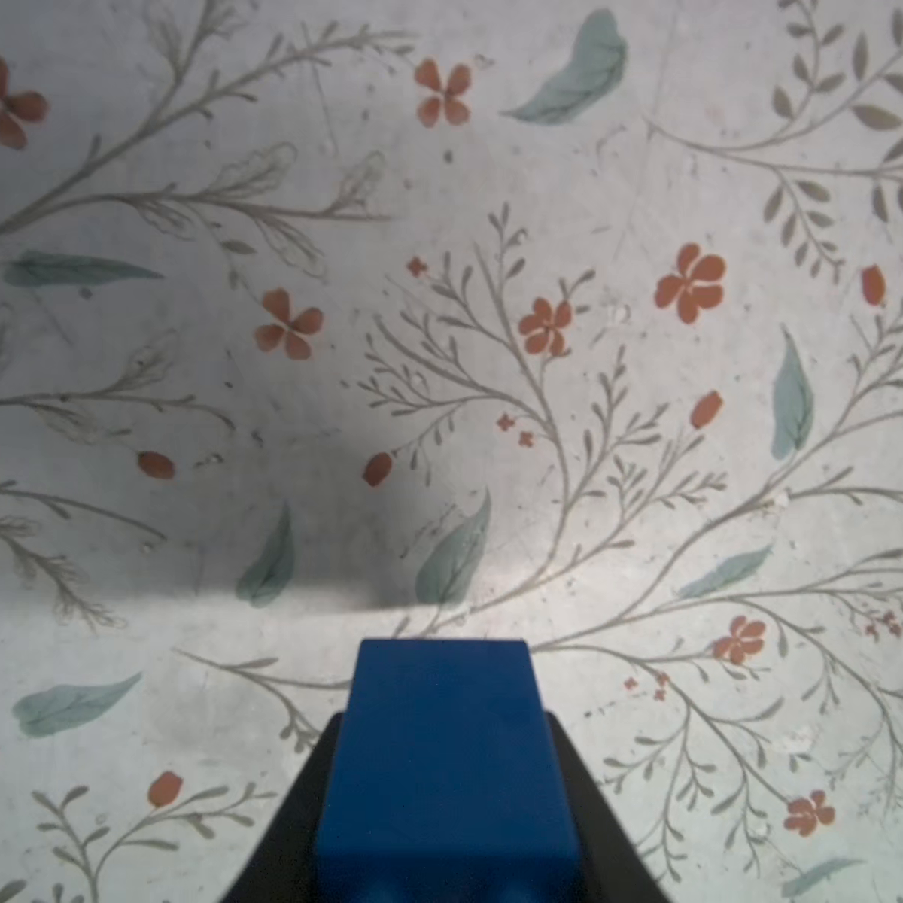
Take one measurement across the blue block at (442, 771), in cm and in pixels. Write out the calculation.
Actual span ≈ 3.1 cm
Edge pixels: (332, 771), (558, 771)
Span in the image = 558 − 332 = 226 px
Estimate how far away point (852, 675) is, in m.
0.155
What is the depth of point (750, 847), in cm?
16.8
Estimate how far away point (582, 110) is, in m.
0.107
